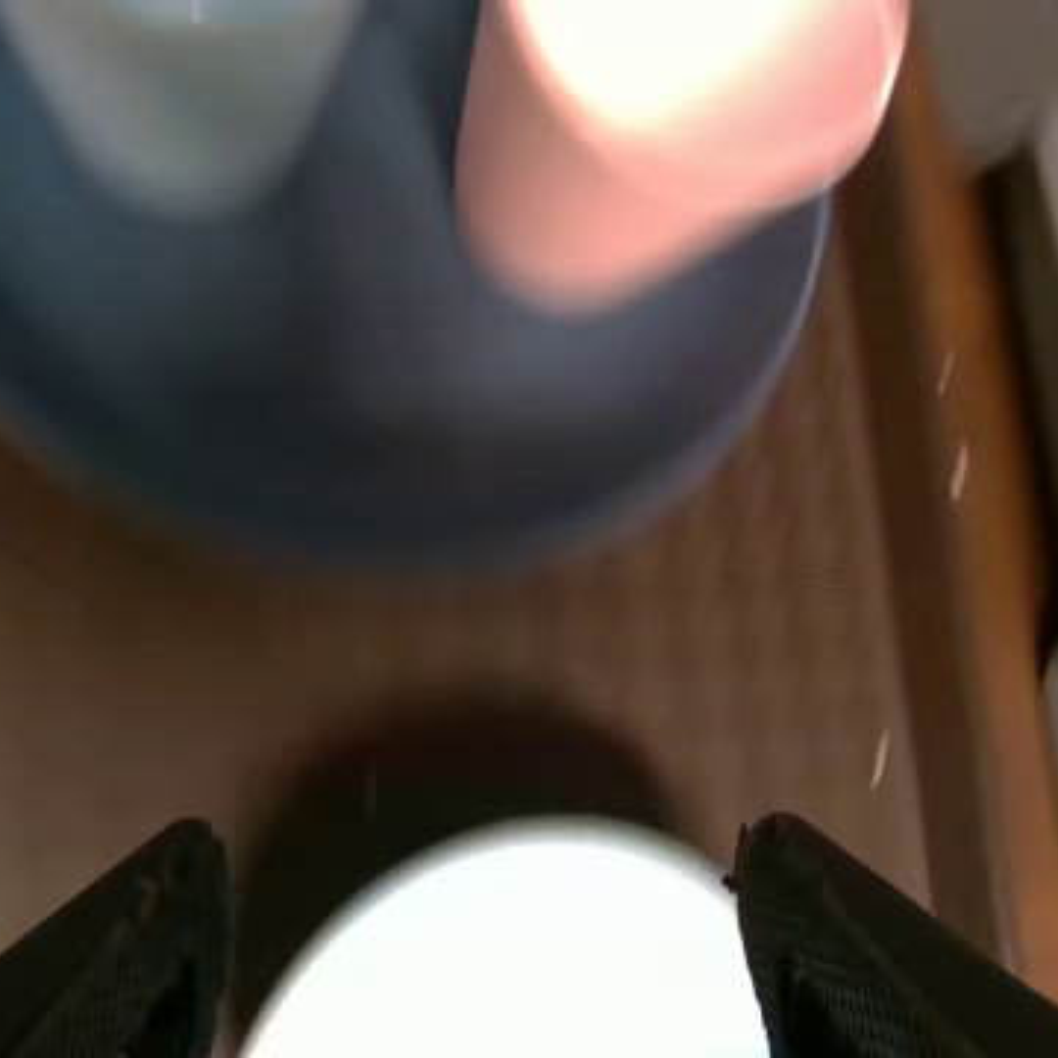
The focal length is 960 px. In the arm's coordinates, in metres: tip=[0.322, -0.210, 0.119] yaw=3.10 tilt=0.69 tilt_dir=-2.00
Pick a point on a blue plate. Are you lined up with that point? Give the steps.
Blue plate: at (271, 368)
Where the gripper would land, going straight down: (304, 771)
Offset right in the picture ≈ -0.012 m
Offset up in the picture ≈ 0.091 m
Picture right, in the arm's axes = (cos(yaw), sin(yaw)) = (cos(3.10), sin(3.10)) = (-0.999, 0.042)
Picture up, in the arm's axes = (-sin(yaw), cos(yaw)) = (-0.042, -0.999)
Move = offset right * picture right + offset up * picture up = -0.012 * (-0.999, 0.042) + 0.091 * (-0.042, -0.999) = (0.008, -0.091) m
New position = tip + move = (0.322, -0.210) + (0.008, -0.091) = (0.330, -0.301) m
Distance to move = sqrt(0.008^2 + (-0.091)^2) = 0.091 m
Lined up (within 0.02 m)? 0.091 >= 0.02, so no
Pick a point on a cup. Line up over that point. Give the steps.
Cup: at (668, 116)
Where the gripper would land, going straight down: (304, 771)
Offset right in the picture ≈ 0.044 m
Offset up in the picture ≈ 0.112 m
Picture right, in the arm's axes = (cos(yaw), sin(yaw)) = (cos(3.10), sin(3.10)) = (-0.999, 0.042)
Picture up, in the arm's axes = (-sin(yaw), cos(yaw)) = (-0.042, -0.999)
Move = offset right * picture right + offset up * picture up = 0.044 * (-0.999, 0.042) + 0.112 * (-0.042, -0.999) = (-0.049, -0.110) m
New position = tip + move = (0.322, -0.210) + (-0.049, -0.110) = (0.273, -0.320) m
Distance to move = sqrt((-0.049)^2 + (-0.110)^2) = 0.120 m
Lined up before moving (within 0.02 m)? 0.120 >= 0.02, so no
